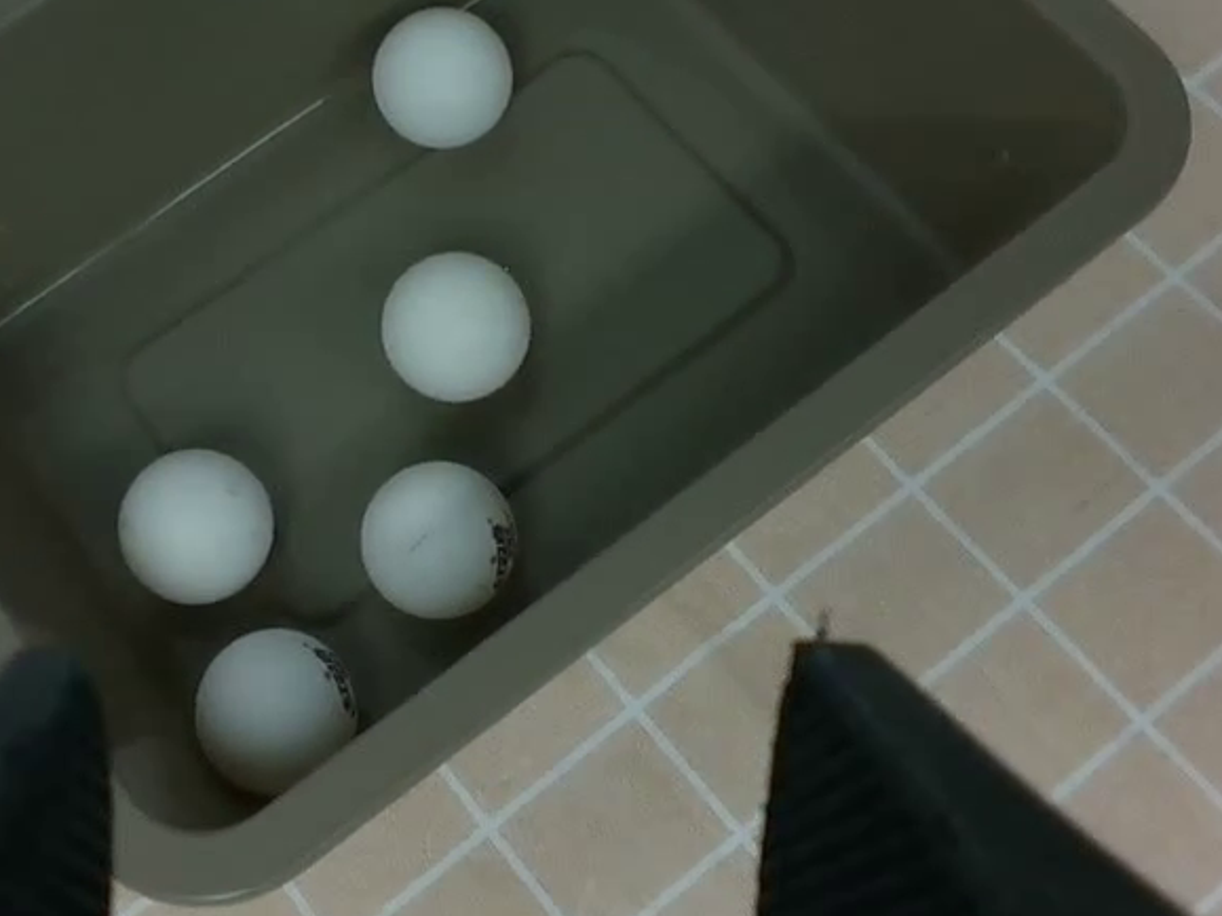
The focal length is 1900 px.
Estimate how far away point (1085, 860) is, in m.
0.090
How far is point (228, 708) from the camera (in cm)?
45.5
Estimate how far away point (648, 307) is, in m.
0.531
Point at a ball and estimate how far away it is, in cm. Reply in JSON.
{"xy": [191, 505], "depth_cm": 47.7}
